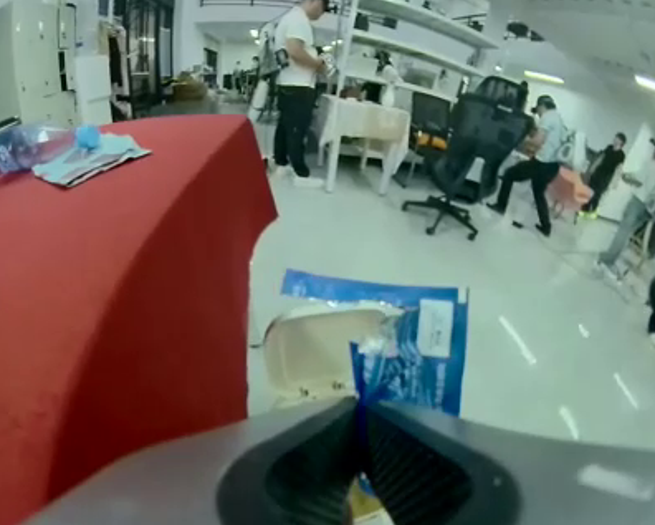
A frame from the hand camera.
Seen from the camera, point (364,189) lies at a depth of 2.34 meters.
Relative to the camera, point (303,57) sits at a depth of 1.52 meters.
The range from the camera to point (490,290) is 1.42 meters.
Point (543,176) sits 2.08 meters from the camera.
Between point (401,187) and point (239,164), the more distant from the lens is point (401,187).
